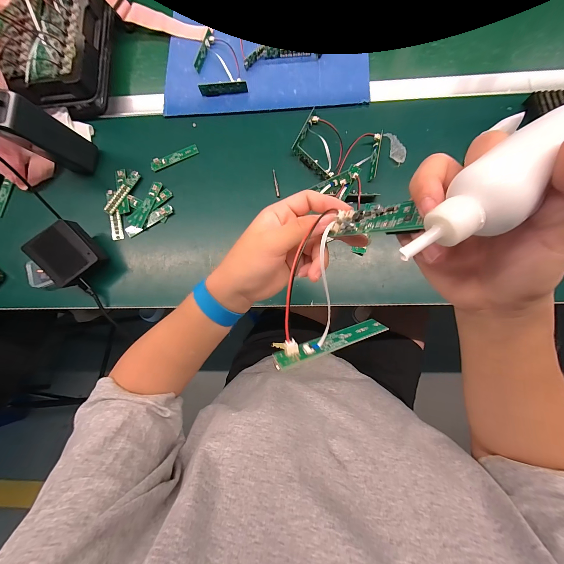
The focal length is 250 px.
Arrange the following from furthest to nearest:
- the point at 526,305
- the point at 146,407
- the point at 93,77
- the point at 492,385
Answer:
1. the point at 93,77
2. the point at 146,407
3. the point at 492,385
4. the point at 526,305

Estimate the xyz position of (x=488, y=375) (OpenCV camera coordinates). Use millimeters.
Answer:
(168, 76, 200)

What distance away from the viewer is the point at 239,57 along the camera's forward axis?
43.6 cm

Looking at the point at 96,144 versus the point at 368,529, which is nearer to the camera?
the point at 368,529

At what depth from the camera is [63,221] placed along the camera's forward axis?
1.179 feet

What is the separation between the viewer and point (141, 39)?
51.1 cm

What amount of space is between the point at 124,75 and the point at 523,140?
679mm

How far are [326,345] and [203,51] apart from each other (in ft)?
1.843

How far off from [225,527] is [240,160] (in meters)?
0.460

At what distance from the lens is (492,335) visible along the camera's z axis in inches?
7.02

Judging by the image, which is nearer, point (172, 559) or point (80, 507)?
point (172, 559)

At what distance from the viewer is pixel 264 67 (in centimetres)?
44.1

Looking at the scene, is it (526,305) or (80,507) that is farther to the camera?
(80,507)

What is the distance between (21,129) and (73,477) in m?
0.415

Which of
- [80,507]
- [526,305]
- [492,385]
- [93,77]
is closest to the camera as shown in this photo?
[526,305]

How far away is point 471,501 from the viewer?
0.207 metres

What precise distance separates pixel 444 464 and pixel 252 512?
191 mm

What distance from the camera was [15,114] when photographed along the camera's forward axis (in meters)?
0.312

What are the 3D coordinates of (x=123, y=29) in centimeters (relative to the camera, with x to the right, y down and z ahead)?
(-31.7, -50.4, 49.1)

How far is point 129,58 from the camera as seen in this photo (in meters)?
0.504

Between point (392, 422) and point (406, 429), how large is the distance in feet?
0.058

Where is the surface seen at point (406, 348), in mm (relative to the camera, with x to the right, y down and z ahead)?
(269, 143, 530)

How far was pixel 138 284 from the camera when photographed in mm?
398
